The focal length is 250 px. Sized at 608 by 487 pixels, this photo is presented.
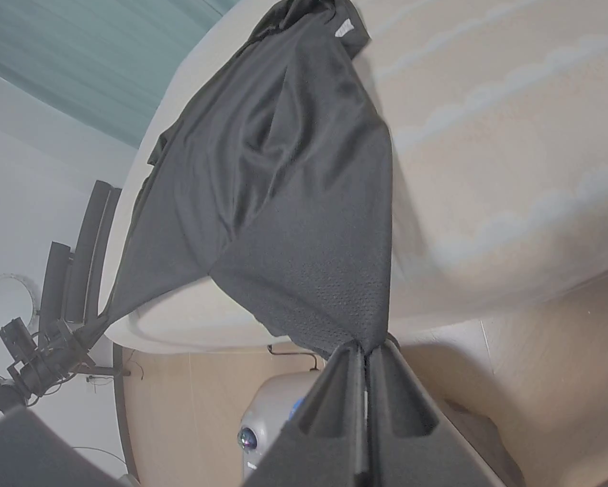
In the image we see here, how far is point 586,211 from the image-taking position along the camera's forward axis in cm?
7.0

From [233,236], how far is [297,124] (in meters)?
0.11

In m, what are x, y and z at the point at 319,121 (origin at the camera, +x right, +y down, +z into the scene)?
(0.009, -0.091, 0.173)

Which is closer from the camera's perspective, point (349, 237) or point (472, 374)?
point (349, 237)

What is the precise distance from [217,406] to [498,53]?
1206mm

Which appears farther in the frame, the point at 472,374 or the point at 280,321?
the point at 472,374

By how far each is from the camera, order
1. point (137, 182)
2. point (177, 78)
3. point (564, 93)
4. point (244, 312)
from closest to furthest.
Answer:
point (564, 93), point (244, 312), point (137, 182), point (177, 78)

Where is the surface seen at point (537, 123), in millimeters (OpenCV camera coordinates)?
(119, -61, 82)

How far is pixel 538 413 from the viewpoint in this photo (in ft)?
0.96

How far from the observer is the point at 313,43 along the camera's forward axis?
0.21 metres

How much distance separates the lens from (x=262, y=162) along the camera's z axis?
0.682 feet

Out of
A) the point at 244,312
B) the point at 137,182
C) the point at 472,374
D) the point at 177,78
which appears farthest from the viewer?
the point at 177,78

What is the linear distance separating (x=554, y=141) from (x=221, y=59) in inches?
26.18

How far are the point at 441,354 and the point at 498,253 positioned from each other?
1.499 feet

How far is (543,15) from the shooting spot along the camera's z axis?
0.239ft

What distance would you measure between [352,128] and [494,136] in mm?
87

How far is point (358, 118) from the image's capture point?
14.7 cm

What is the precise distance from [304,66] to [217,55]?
0.55m

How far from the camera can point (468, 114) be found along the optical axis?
110 mm

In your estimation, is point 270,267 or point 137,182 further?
point 137,182

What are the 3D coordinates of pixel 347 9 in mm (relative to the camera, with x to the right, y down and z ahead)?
(35, -258, 201)

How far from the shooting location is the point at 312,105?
18.1 centimetres

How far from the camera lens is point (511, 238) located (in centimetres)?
9.6
